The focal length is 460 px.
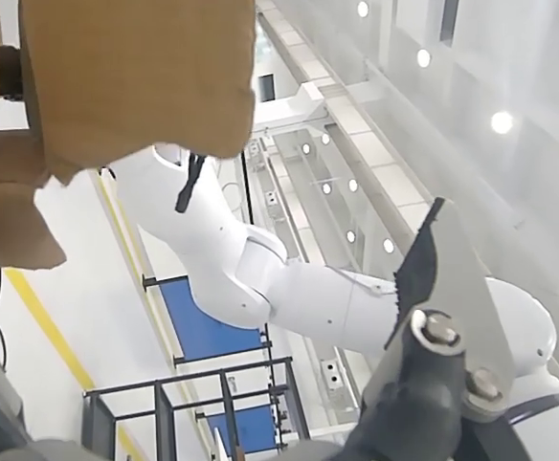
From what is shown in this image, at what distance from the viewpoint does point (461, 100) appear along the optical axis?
18.665 feet

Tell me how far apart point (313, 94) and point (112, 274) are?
15.689ft

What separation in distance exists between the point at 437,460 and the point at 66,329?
2530 millimetres

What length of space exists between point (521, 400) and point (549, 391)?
0.091 feet

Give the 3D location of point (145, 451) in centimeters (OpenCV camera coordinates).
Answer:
(-85.8, 143.8, 298.9)

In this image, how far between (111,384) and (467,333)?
3103 millimetres

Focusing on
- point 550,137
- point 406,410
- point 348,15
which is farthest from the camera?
point 348,15

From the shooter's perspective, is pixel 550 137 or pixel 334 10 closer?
pixel 550 137

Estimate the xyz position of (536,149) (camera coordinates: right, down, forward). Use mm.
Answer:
(2601, -835, 5078)

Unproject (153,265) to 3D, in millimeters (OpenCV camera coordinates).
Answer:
(-1156, 332, 4184)

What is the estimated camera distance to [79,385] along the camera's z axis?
2.345 meters

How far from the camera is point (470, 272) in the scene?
106 millimetres

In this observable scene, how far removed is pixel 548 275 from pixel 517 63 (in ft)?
7.203

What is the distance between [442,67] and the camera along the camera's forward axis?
5.744 m

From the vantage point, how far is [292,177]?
23.797 feet

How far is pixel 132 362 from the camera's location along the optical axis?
3515mm

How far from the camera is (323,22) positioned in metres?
7.322

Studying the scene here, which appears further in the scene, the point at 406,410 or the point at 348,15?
the point at 348,15

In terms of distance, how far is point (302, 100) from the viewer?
714.6 centimetres

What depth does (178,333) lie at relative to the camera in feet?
13.447

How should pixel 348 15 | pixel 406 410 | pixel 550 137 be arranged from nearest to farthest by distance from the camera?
pixel 406 410 < pixel 550 137 < pixel 348 15
